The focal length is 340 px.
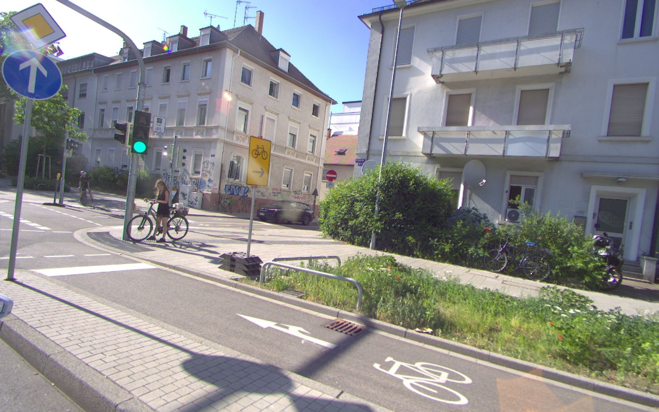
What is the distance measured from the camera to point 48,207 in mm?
15219

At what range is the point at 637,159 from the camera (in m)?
12.5

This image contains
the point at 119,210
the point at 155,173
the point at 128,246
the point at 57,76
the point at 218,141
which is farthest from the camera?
the point at 155,173

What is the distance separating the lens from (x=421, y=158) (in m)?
16.7

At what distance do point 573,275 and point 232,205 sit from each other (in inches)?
891

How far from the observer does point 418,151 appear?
1686 cm

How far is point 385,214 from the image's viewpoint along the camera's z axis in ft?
40.4

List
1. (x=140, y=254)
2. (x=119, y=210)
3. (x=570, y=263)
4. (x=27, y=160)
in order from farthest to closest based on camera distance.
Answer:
(x=27, y=160) > (x=119, y=210) > (x=570, y=263) > (x=140, y=254)

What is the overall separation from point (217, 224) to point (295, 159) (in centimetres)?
1468

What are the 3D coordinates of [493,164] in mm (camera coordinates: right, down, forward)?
(7235, -2148, 15045)

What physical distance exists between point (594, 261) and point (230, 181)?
22.6 metres

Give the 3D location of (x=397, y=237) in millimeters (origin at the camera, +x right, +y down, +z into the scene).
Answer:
(2359, 762, 12020)

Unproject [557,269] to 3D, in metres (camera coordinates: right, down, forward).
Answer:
(6.39, 1.47, 9.56)

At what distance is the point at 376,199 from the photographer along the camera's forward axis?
1263cm

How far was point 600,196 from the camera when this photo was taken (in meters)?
13.6

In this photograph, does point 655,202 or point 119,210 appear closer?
point 655,202

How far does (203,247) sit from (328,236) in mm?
6908

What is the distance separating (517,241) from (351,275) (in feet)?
20.5

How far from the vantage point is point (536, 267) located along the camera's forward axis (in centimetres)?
982

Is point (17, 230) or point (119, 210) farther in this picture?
point (119, 210)

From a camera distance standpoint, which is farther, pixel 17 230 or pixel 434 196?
pixel 434 196

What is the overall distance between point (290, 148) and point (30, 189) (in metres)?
18.6

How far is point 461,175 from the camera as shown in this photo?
15933 millimetres
